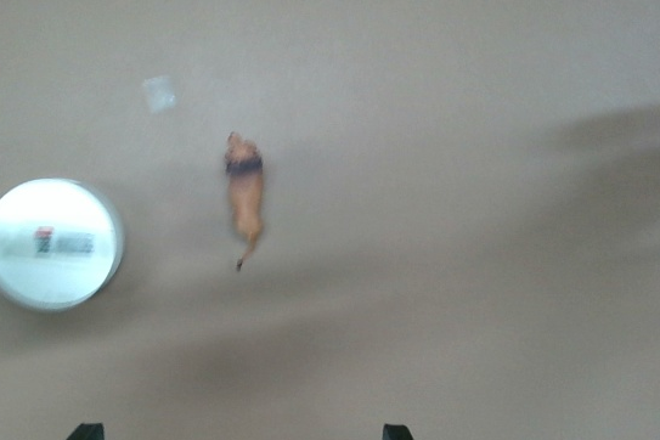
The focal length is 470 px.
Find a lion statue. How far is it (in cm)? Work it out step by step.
Pixel: (244, 198)
Endpoints: (228, 201), (263, 198)
Apparent size = √((263 − 228)² + (201 − 198)²) = 35 px
Real size ≈ 3.3 cm
Depth = focal length × real size ÷ apparent size = 470 × 3.3 ÷ 35 = 44.3 cm
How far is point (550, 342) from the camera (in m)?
0.527
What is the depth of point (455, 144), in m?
0.485
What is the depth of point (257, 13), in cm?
45.0
